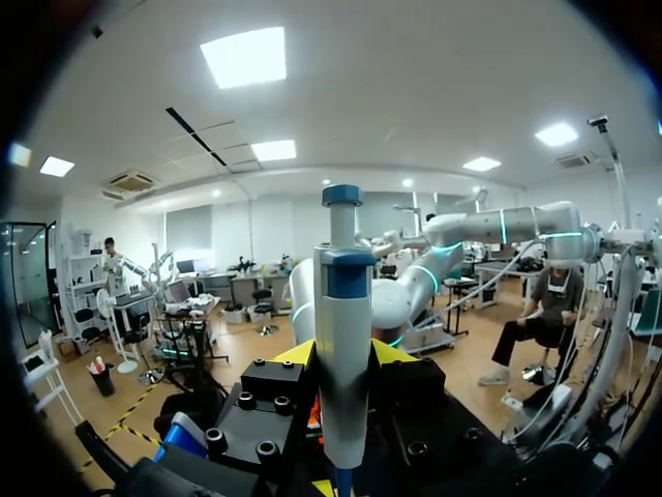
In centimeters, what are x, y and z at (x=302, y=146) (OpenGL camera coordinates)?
(-55.6, 161.2, -281.1)

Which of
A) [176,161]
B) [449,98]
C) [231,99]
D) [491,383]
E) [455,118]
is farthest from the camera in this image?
[176,161]

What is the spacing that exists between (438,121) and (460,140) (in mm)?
699

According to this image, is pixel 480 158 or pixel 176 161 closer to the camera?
pixel 176 161

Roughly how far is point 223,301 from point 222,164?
3.30 metres

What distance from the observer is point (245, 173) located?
133.30 inches

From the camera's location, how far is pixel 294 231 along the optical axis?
16.884 ft

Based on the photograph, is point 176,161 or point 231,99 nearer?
point 231,99

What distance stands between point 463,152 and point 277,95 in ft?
9.83

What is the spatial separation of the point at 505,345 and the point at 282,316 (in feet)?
11.23

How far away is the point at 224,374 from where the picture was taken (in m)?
1.81

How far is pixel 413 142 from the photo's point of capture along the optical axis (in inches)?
109.49

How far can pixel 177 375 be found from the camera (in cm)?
158.5

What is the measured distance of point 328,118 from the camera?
6.952 ft

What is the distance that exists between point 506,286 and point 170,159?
7145mm

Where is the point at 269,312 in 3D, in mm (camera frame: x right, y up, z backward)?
(-1100, -806, -3171)

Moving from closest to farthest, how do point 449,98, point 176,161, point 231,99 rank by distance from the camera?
point 231,99 → point 449,98 → point 176,161

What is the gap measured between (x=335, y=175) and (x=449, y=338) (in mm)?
3354

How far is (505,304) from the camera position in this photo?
3.11 m

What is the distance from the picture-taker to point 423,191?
17.912ft

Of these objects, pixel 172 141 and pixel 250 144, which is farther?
pixel 250 144

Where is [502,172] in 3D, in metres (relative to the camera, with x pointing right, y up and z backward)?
(3.591, 1.946, -3.658)

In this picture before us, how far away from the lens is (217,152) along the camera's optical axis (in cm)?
244.4
